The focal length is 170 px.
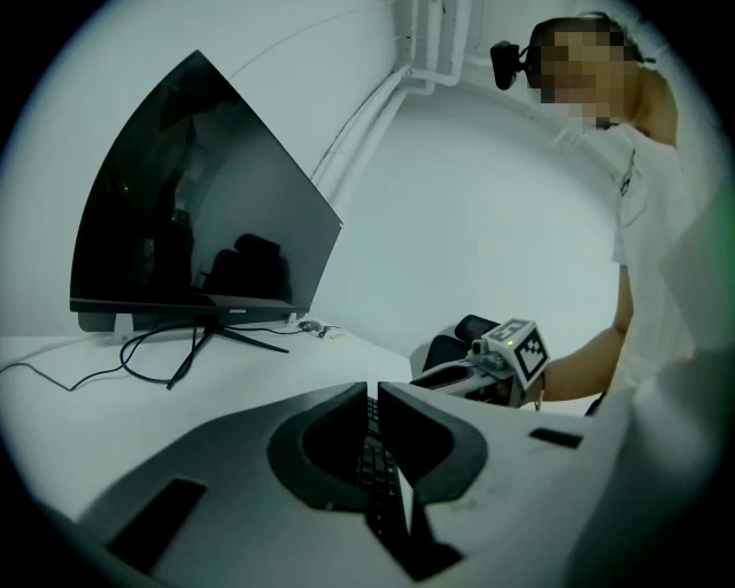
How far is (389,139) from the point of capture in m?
1.083

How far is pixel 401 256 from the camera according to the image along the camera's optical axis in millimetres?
1008

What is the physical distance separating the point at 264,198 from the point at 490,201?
130.0 cm

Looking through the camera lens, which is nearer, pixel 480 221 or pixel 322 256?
pixel 322 256

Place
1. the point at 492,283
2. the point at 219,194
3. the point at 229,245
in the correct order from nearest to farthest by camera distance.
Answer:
1. the point at 219,194
2. the point at 229,245
3. the point at 492,283

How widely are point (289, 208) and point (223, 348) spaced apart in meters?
0.375

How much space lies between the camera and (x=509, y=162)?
0.942 meters

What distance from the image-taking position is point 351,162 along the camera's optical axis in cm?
90.1

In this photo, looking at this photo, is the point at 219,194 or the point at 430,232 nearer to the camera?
the point at 219,194

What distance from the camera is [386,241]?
3.364ft

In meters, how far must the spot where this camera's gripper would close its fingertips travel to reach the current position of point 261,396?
0.295

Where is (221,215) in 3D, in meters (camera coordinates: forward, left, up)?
(0.227, 0.250, 0.134)

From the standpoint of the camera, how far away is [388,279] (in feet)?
3.315

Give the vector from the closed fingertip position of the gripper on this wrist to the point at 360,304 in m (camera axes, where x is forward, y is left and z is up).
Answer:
(0.914, 0.059, -0.012)

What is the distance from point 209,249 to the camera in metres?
0.231

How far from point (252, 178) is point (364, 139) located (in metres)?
1.050

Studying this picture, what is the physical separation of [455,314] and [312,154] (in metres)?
1.099

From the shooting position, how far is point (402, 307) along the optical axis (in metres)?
0.992

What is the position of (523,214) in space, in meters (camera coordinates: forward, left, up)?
(0.912, -1.081, 0.560)

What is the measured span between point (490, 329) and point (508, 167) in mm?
1247

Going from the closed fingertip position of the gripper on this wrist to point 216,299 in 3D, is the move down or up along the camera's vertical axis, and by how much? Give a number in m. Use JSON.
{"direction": "up", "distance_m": 0.043}

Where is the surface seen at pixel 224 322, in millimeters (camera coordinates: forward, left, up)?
(409, 411, -81)

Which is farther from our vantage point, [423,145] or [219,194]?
[423,145]

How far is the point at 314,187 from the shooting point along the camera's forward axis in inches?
16.37

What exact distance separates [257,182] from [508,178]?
1.558m

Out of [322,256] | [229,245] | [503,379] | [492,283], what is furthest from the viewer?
[492,283]

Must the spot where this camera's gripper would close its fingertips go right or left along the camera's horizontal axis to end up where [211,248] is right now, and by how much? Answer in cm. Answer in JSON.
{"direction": "left", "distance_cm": 27.8}
